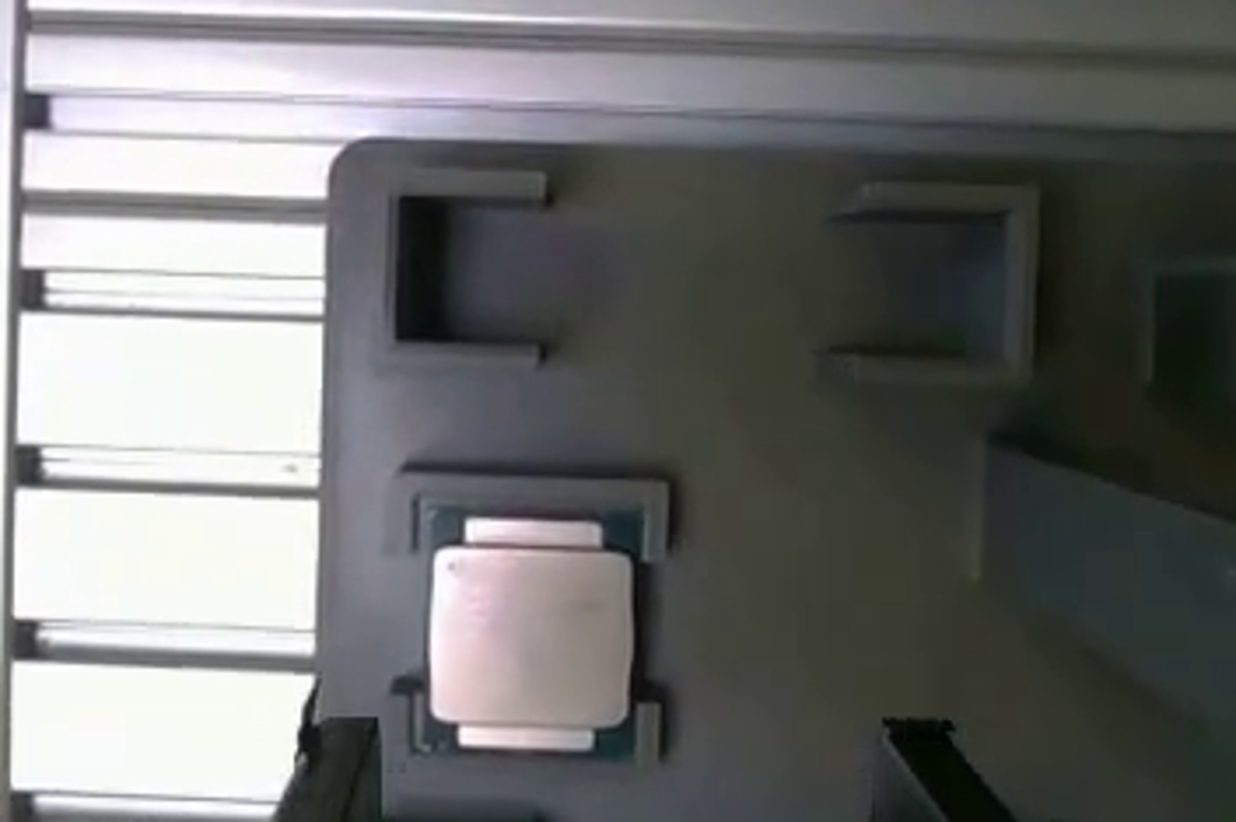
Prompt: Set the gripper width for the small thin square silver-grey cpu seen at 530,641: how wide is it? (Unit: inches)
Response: 1.7 inches

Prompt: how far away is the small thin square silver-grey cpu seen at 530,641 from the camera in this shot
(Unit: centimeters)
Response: 28.7 centimeters

